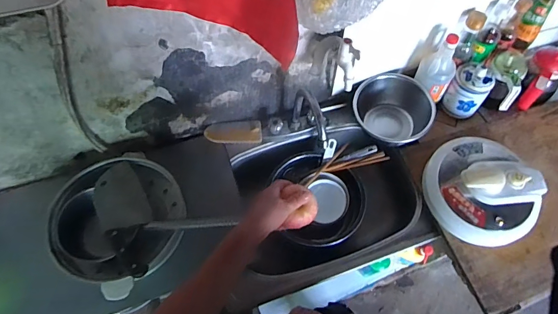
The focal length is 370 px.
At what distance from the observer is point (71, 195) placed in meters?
0.80

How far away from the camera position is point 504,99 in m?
0.88

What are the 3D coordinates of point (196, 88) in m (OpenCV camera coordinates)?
(-0.173, -0.144, 0.801)

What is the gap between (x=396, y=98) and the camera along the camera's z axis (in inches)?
36.14

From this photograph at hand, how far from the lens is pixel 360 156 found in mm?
895

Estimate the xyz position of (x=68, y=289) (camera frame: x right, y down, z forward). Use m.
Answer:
(-0.480, 0.305, 0.892)

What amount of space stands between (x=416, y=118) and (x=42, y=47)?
77.7 cm

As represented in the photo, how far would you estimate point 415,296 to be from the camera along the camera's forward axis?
4.505ft

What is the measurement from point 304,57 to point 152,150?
424 mm

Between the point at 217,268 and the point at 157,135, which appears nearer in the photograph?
the point at 217,268

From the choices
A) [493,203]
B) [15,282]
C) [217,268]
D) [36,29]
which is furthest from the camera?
[15,282]

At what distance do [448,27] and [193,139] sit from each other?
2.224ft

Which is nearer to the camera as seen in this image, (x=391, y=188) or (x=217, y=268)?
(x=217, y=268)

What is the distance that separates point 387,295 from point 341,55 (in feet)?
3.38

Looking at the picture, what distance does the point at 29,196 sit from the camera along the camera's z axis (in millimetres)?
883

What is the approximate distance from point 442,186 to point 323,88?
369mm

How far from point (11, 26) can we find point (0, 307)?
610 millimetres

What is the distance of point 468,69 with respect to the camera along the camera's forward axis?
34.11 inches

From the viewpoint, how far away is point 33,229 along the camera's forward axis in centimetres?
85.8

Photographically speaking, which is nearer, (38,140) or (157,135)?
(38,140)

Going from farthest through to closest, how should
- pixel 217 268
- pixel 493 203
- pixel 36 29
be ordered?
pixel 493 203
pixel 36 29
pixel 217 268

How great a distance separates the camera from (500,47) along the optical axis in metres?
0.90

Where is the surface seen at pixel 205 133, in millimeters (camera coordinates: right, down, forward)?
(-179, -58, 936)
